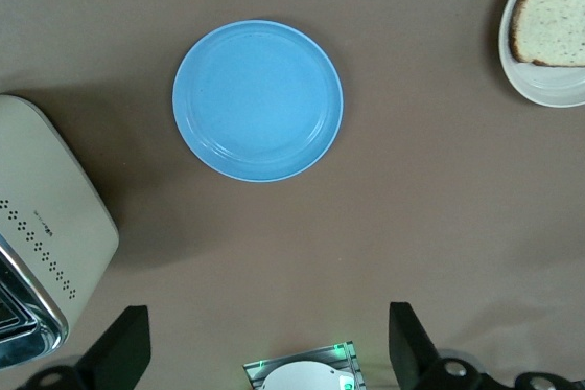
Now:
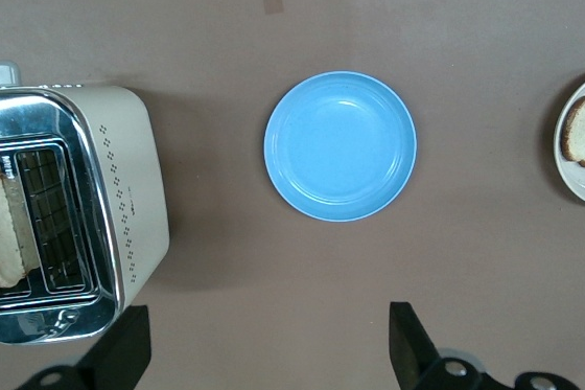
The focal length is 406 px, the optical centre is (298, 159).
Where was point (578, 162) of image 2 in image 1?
[531, 62]
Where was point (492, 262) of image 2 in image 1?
[451, 182]
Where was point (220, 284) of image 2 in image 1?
[183, 255]
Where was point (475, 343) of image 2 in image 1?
[446, 257]
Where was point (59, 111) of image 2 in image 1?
out of view
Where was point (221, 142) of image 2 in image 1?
[135, 125]
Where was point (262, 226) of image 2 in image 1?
[205, 196]
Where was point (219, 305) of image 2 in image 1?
[189, 273]
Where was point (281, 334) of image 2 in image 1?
[255, 284]
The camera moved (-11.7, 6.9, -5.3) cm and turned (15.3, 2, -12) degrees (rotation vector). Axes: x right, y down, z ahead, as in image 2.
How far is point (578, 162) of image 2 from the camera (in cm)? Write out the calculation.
In image 1: (531, 62)
Lens distortion: small
Without the rotation = (531, 62) rotated by (-15.3, -2, 12) degrees = (513, 219)
Disparity in x = 513 - 578 = -65 px
Pixels from centre = 513 - 298 = 215 px
Depth = (focal length · move right - pixels from centre · move ahead) / disparity = (406 · (-11.7) - 215 · (-5.3)) / (-65) = (-4750.2 - (-1139.5)) / (-65) = -3610.7 / (-65) = 55.5 cm
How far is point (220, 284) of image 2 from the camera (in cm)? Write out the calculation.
In image 1: (183, 255)
Lens distortion: small
Without the rotation = (183, 255) rotated by (-15.3, -2, 12) degrees = (124, 349)
Disparity in x = 124 - 220 = -96 px
Pixels from centre = 124 - 298 = -174 px
Depth = (focal length · move right - pixels from centre · move ahead) / disparity = (406 · (-11.7) - (-174) · (-5.3)) / (-96) = (-4750.2 - 922.2) / (-96) = -5672.4 / (-96) = 59.1 cm
